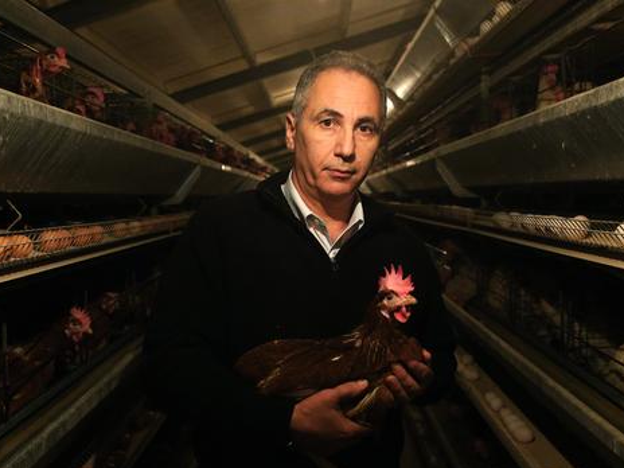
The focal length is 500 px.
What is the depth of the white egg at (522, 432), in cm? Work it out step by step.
Opposite edges: (509, 432), (534, 432)
True span ≈ 10.0 cm
Span in the image = 534 - 509 = 25 px
Depth = focal length × true span / span in the image = 500 × 10.0 / 25 = 200.0 cm
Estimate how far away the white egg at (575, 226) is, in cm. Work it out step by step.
Opposite edges: (563, 227), (590, 227)
True span ≈ 8.6 cm
Span in the image = 590 - 563 = 27 px
Depth = focal length × true span / span in the image = 500 × 8.6 / 27 = 159.3 cm
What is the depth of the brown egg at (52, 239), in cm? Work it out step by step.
Opposite edges: (38, 240), (72, 240)
True span ≈ 11.0 cm
Span in the image = 72 - 38 = 34 px
Depth = focal length × true span / span in the image = 500 × 11.0 / 34 = 161.8 cm
